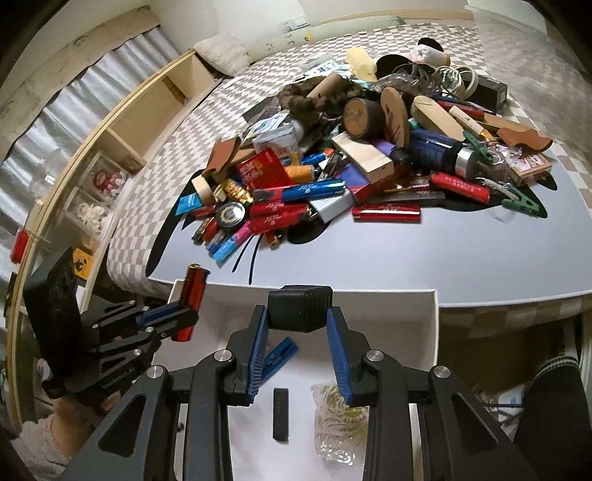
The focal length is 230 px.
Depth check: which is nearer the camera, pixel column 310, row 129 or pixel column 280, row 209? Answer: pixel column 280, row 209
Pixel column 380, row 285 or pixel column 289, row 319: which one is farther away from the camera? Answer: pixel column 380, row 285
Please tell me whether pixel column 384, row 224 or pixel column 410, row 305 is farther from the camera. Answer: pixel column 384, row 224
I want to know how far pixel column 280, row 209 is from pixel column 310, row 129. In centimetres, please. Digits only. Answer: 18.5
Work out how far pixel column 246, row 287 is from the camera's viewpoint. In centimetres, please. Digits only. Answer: 21.8
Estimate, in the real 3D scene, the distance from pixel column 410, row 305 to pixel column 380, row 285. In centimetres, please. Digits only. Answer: 4.2
